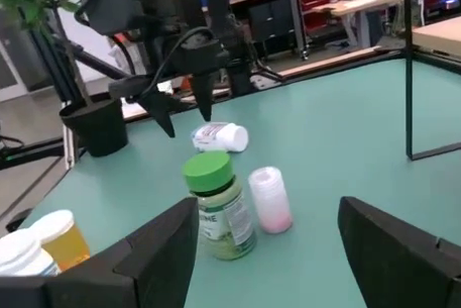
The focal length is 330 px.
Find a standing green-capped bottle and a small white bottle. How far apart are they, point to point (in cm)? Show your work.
Standing green-capped bottle: pixel (214, 207), depth: about 28.5 cm
Small white bottle: pixel (267, 197), depth: about 30.8 cm
Gap across the image: about 4.9 cm
Depth gap = 30.8 - 28.5 = 2.3 cm
Total distance = sqrt(gap across the image^2 + depth gap^2) = sqrt(4.9^2 + 2.3^2) = 5.4 cm
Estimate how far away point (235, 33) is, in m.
0.65
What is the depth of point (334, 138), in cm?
46.9
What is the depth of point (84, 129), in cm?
60.5
